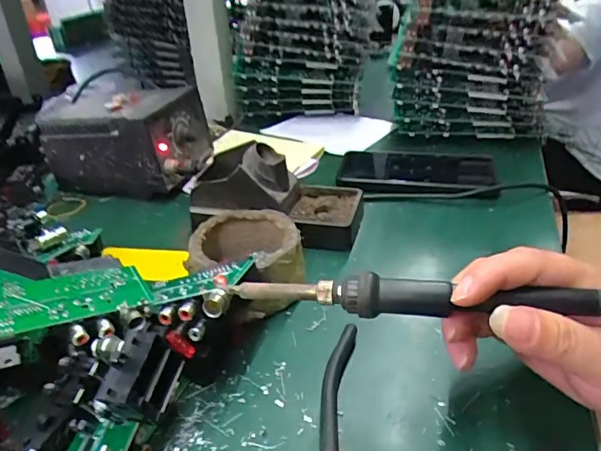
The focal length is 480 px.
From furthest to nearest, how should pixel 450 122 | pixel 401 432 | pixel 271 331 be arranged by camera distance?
pixel 450 122, pixel 271 331, pixel 401 432

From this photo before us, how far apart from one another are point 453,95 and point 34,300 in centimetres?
46.9

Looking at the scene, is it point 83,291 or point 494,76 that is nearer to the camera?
point 83,291

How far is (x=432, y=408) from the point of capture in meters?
0.27

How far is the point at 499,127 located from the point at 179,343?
45.6 centimetres

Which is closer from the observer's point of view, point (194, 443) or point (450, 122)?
point (194, 443)

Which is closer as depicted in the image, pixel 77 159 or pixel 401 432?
pixel 401 432

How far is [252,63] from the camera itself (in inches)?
25.31

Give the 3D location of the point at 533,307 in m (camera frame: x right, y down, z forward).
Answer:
(0.107, 0.038, 0.219)

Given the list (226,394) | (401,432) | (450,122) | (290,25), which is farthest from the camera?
(290,25)

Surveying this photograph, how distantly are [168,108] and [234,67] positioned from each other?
17.4cm

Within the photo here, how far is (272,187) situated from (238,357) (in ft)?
0.53

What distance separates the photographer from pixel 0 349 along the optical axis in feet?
0.78

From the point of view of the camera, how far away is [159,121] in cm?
49.0

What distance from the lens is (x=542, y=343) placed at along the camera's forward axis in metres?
0.21

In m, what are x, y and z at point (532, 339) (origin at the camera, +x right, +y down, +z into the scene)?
(0.103, 0.051, 0.211)

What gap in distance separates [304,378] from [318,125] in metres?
0.44

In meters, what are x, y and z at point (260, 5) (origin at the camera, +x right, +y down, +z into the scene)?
(-0.052, -0.291, 0.630)

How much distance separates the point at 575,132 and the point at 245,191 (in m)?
0.90

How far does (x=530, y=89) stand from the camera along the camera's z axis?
519 mm

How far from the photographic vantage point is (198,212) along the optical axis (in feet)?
1.45

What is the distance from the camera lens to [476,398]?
0.28 meters

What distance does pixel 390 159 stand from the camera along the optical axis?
0.56 meters
